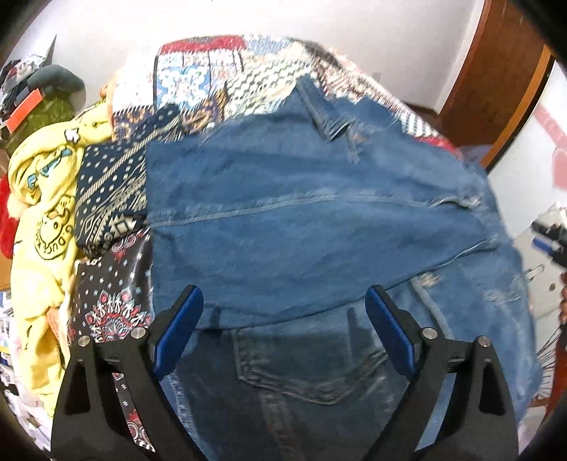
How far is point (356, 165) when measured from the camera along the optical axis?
24.1 centimetres

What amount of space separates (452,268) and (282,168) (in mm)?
207

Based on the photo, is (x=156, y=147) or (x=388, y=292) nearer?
(x=388, y=292)

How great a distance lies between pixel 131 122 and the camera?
0.33 meters

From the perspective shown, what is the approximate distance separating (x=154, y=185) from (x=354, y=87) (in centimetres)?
50.6

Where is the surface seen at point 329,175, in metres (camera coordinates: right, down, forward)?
(0.048, -0.058, 0.224)

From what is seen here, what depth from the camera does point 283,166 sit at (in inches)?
8.86

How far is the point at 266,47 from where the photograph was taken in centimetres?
42.8

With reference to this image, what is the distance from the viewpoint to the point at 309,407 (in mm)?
96

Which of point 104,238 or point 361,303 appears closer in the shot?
point 361,303

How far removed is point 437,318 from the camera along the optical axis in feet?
0.41

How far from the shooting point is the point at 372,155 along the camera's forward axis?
0.25 meters

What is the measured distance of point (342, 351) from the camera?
124 mm

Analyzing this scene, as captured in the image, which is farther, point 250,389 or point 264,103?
point 264,103

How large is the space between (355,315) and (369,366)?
39 millimetres

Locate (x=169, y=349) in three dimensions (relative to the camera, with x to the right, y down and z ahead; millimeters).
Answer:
(-44, 46, 66)

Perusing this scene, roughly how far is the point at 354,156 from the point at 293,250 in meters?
0.15

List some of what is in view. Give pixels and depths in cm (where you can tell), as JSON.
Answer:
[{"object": "yellow cloth", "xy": [39, 199]}, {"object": "denim jacket", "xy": [301, 220], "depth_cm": 18.8}]
